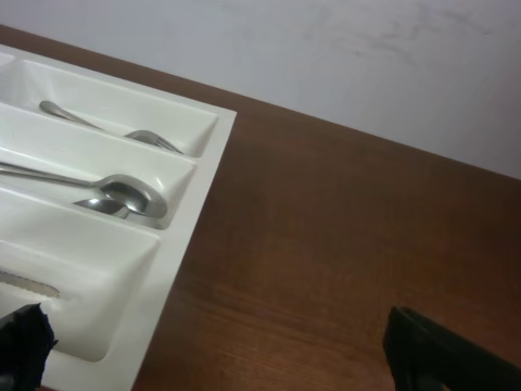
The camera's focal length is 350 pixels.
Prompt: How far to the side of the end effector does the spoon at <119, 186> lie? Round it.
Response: I need to move sideways to line up with the spoon at <119, 186>, and the move is 9 centimeters to the left.

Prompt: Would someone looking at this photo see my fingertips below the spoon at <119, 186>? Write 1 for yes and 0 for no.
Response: 1.

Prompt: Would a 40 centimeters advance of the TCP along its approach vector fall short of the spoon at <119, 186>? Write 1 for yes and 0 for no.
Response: 0

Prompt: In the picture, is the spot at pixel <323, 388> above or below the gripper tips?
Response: The spot at pixel <323, 388> appears below the gripper tips in the picture.

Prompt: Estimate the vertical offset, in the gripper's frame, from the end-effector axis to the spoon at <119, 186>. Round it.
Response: The TCP, moving up or down in gripper coordinates to center on the spoon at <119, 186>, needs to go 6 centimeters down.

